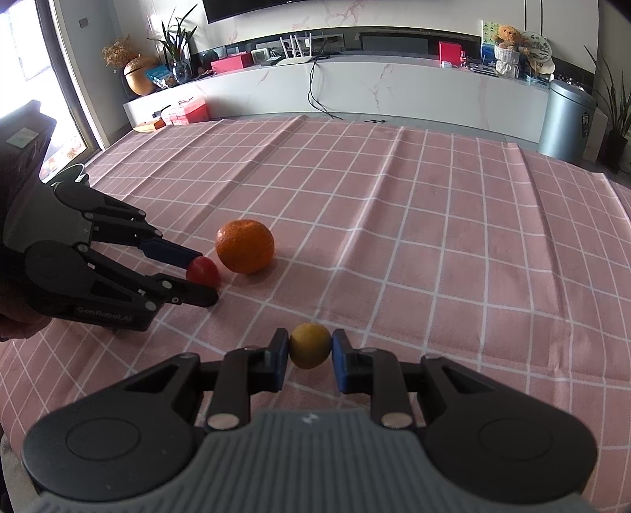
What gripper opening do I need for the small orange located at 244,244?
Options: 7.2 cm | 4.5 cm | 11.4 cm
4.5 cm
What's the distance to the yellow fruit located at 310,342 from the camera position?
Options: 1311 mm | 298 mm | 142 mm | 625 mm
142 mm
